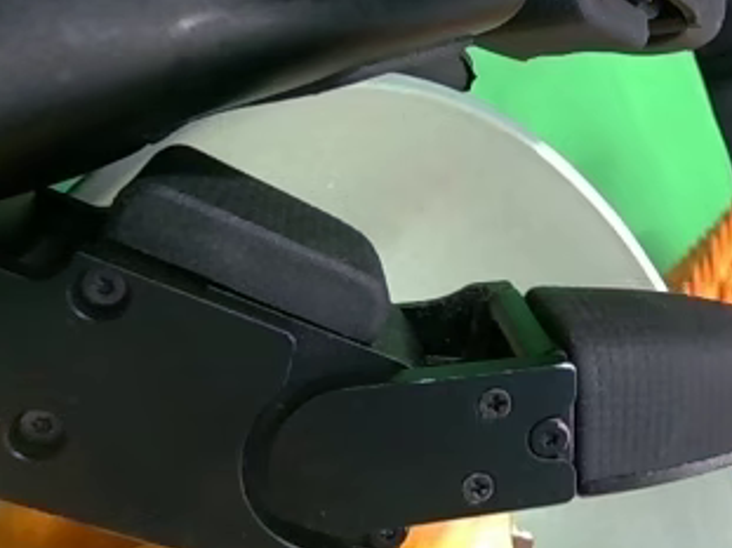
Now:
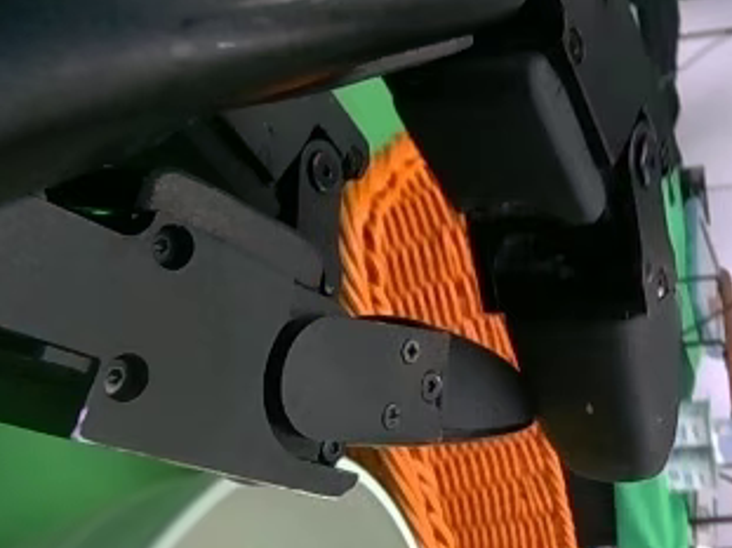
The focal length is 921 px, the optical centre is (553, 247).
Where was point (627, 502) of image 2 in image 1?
out of view
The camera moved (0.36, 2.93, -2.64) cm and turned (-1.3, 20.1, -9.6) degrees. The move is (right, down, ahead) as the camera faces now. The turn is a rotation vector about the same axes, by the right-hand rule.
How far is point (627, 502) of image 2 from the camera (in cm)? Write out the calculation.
Match in image 1: out of view, so can't triangulate
Depth ≈ 101.2 cm
